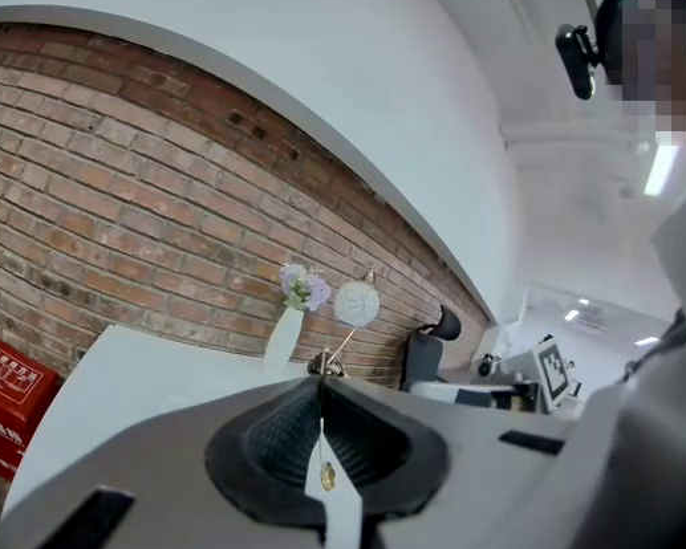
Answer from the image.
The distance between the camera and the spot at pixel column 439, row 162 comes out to 29.8 inches.
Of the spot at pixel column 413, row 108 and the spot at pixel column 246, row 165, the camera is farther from the spot at pixel column 413, row 108.
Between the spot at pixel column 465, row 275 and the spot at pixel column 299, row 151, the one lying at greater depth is the spot at pixel column 465, row 275.
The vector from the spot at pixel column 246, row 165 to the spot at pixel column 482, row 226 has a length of 54.3 inches.
